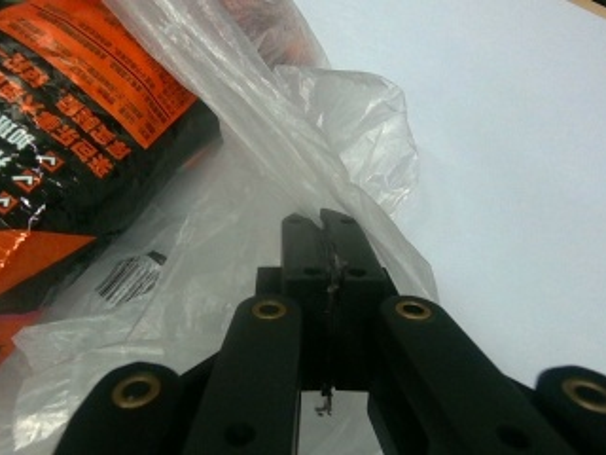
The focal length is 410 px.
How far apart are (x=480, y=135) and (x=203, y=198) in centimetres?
15.5

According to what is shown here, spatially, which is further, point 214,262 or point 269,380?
point 214,262

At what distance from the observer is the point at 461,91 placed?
0.25 metres

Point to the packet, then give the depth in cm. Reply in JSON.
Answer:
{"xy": [17, 143], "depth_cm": 13.1}

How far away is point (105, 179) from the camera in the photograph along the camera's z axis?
0.15 metres

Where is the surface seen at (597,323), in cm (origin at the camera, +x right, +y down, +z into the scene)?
(13.2, 4.3, 19.3)

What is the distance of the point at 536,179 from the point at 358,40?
0.13 meters

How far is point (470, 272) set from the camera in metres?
0.19

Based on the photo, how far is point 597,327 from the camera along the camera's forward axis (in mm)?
192

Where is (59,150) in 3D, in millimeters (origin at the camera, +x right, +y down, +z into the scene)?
(-85, -27, 138)

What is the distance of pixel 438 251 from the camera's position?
0.20 m

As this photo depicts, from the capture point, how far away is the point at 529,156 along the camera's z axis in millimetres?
232

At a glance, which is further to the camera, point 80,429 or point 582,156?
point 582,156

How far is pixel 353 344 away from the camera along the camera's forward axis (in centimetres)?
8.1

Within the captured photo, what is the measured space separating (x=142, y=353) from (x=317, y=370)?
10.3cm

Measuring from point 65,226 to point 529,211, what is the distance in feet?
0.69

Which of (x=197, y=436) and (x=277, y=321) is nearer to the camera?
(x=197, y=436)

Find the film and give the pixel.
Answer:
(349, 114)

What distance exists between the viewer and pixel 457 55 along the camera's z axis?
261mm
